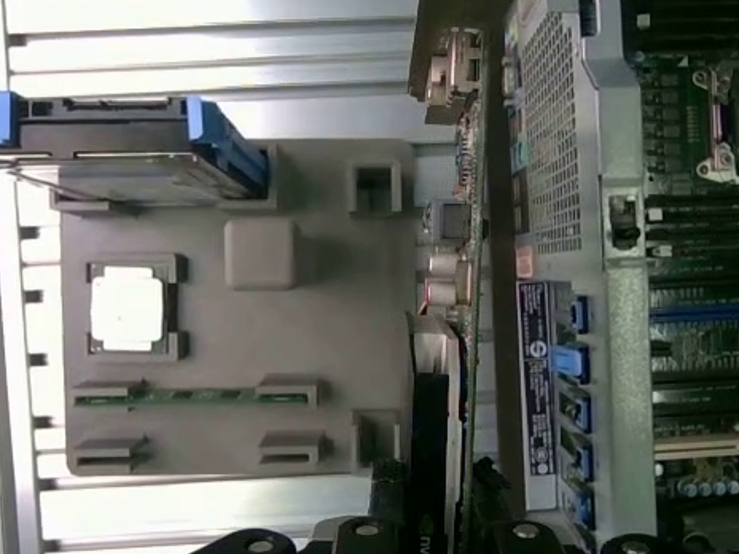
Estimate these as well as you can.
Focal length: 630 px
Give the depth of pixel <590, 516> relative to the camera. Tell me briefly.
Maybe 25.1 cm.
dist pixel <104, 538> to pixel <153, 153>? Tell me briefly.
28.1 cm or so.
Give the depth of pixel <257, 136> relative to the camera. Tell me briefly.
Depth: 40.0 cm.
